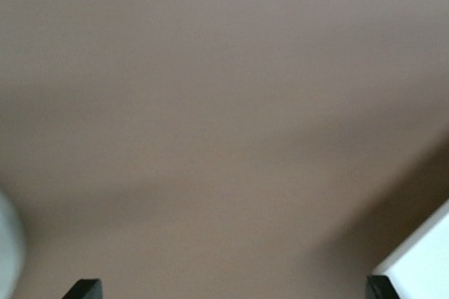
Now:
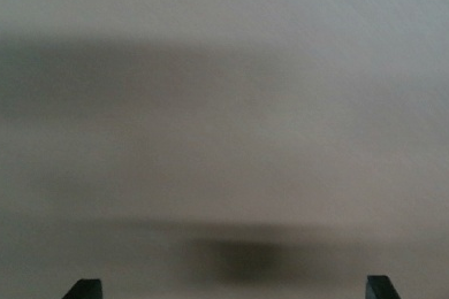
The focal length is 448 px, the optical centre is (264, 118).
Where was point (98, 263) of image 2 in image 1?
[285, 168]
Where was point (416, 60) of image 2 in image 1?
[398, 41]
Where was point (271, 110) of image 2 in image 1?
[345, 78]
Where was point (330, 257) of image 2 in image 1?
[382, 137]
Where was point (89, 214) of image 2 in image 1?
[278, 146]
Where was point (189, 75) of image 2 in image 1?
[310, 71]
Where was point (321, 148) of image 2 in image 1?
[368, 89]
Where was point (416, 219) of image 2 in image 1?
[413, 109]
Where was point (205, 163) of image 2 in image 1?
[323, 109]
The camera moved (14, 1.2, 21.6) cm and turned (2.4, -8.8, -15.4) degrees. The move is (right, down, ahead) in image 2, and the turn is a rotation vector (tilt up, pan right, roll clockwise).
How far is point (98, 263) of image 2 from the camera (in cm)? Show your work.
In image 1: (285, 168)
Lens distortion: small
Without the rotation = (285, 168) rotated by (-2.4, 8.8, 15.4) degrees = (337, 201)
Disparity in x = 337 - 98 = 239 px
Pixels from centre = 337 - 264 = 73 px
Depth = (focal length × move right - pixels from centre × move ahead) / disparity = (448 × 14 - 73 × 21.6) / 239 = (6272 - 1576.8) / 239 = 4695.2 / 239 = 19.6 cm
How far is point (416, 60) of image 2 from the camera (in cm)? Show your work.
In image 1: (398, 41)
Lens distortion: small
Without the rotation = (398, 41) rotated by (-2.4, 8.8, 15.4) degrees = (490, 106)
Disparity in x = 490 - 416 = 74 px
Pixels from centre = 490 - 264 = 226 px
Depth = (focal length × move right - pixels from centre × move ahead) / disparity = (448 × 14 - 226 × 21.6) / 74 = (6272 - 4881.6) / 74 = 1390.4 / 74 = 18.8 cm
